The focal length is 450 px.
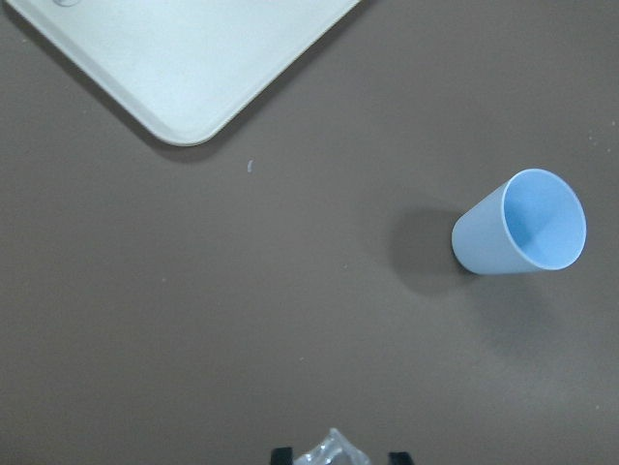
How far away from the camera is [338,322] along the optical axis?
1.176ft

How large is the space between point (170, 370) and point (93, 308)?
2.71 inches

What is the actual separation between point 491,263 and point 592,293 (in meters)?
0.149

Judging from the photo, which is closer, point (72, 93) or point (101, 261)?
point (101, 261)

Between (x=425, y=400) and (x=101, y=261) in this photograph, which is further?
(x=425, y=400)

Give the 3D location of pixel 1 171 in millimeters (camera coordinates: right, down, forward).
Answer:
(-219, -45, 318)

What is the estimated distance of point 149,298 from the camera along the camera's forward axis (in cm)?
32.4

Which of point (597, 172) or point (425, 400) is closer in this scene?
point (425, 400)

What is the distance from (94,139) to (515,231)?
0.359 metres

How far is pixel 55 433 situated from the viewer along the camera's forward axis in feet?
0.944

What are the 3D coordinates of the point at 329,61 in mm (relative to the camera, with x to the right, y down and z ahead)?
(18, -162, 419)

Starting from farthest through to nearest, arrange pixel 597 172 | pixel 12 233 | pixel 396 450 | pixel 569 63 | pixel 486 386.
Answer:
pixel 569 63
pixel 597 172
pixel 486 386
pixel 396 450
pixel 12 233

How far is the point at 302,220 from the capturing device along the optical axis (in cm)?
37.2

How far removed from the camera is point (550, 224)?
37.0 cm

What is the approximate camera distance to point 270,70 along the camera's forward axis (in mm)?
397

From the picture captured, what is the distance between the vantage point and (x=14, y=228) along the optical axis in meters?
0.311

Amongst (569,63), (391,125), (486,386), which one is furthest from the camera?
(569,63)

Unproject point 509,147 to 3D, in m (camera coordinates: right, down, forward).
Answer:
(0.200, -0.088, 0.452)

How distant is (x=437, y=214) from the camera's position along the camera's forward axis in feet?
1.343

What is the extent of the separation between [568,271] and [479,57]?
0.236 metres

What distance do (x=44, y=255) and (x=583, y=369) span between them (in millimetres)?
460

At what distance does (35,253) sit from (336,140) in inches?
9.85

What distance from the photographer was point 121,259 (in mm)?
326
